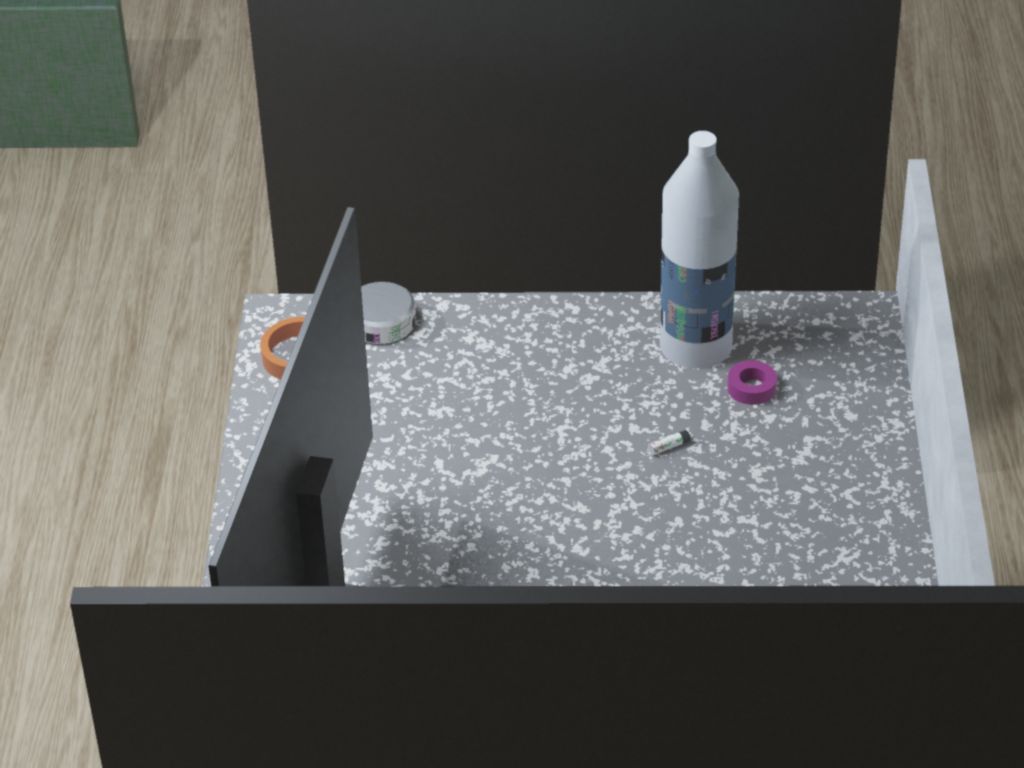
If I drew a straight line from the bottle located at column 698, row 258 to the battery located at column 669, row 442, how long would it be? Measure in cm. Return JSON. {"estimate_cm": 22}
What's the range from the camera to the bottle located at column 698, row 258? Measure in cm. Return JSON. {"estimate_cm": 305}
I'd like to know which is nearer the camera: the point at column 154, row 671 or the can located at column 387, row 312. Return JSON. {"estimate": "point at column 154, row 671"}
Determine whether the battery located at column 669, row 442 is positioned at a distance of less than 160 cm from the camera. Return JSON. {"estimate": false}
